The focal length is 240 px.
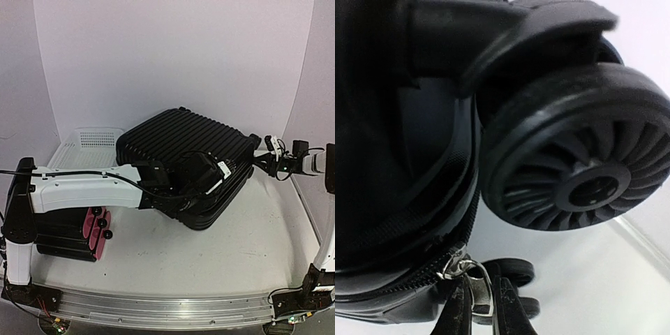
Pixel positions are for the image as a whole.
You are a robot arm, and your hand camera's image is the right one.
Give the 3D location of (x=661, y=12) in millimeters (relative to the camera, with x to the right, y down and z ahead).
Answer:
(162, -152, 168)

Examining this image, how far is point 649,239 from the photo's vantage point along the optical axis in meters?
0.272

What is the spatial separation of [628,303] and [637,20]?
0.292m

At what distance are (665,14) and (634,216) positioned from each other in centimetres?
24.7

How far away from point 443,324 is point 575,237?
21.6 centimetres

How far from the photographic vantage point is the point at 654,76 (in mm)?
208

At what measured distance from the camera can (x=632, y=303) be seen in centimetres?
19.9

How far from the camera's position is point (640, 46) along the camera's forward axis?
20.4cm

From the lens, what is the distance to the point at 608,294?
0.673 feet

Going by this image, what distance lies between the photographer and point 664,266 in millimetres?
243

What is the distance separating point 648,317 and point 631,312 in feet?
0.084

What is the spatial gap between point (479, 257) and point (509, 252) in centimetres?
3.1

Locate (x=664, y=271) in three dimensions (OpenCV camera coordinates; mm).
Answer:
(206, 128, 235)

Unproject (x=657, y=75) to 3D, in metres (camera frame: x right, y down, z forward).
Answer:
(0.165, -0.095, 0.204)

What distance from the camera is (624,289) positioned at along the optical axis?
0.690ft

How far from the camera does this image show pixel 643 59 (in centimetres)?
20.9

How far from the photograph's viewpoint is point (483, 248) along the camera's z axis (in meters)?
0.225
